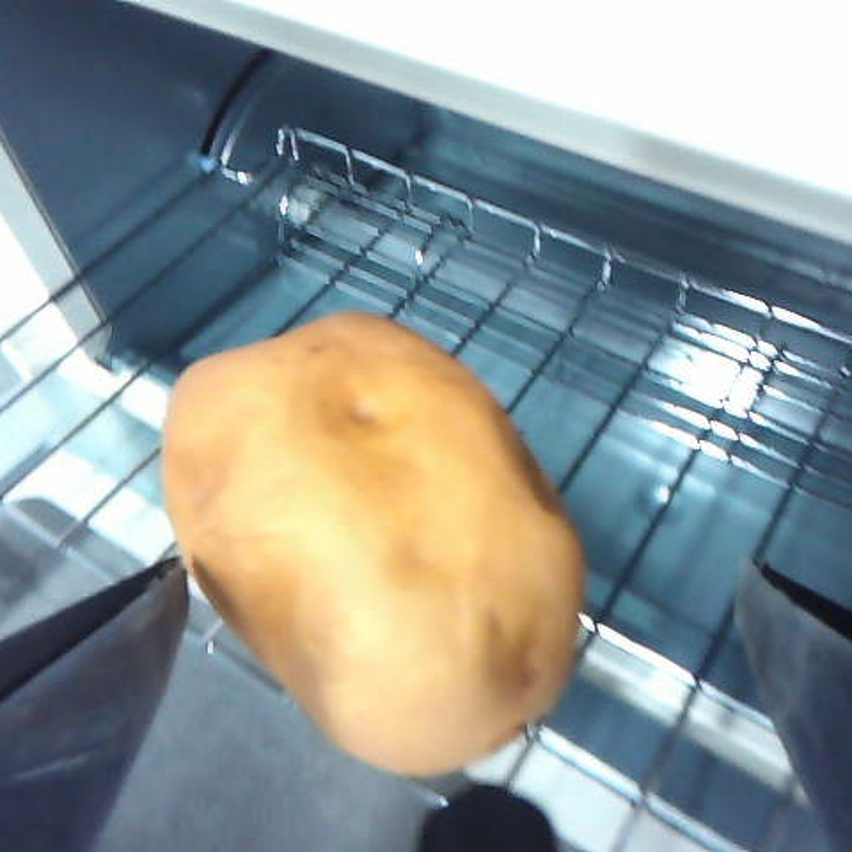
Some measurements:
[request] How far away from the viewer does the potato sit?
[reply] 11.2 centimetres
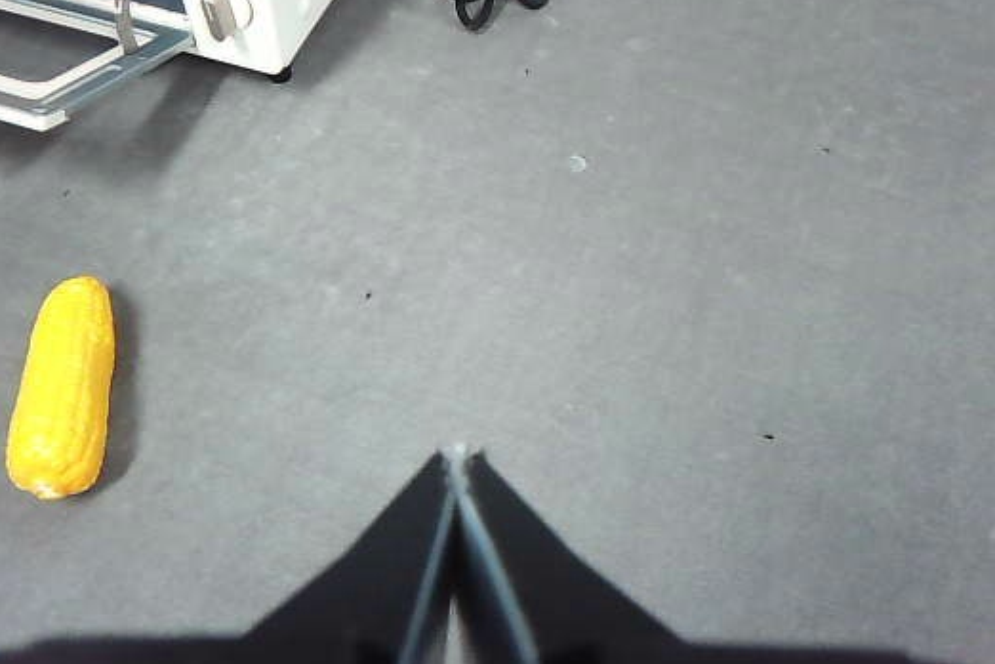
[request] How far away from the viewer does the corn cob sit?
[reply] 42.9 centimetres
